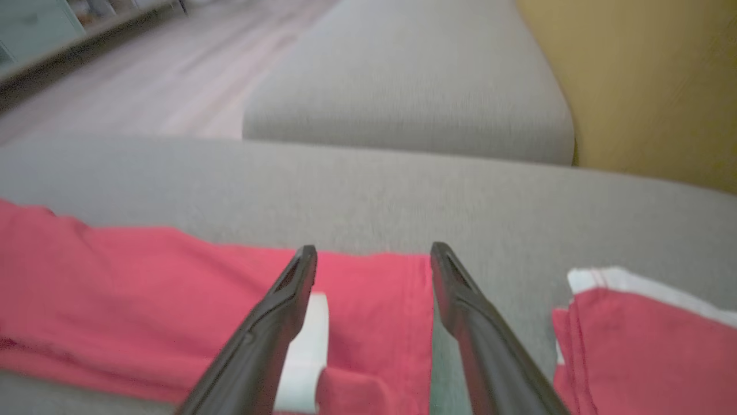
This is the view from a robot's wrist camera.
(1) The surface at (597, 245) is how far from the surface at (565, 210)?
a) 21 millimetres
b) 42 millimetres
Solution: b)
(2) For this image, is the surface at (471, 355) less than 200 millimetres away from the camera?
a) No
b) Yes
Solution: b)
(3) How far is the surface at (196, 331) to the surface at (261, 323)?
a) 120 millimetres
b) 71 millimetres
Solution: a)
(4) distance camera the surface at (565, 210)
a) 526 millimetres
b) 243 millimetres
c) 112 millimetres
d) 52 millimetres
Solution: b)
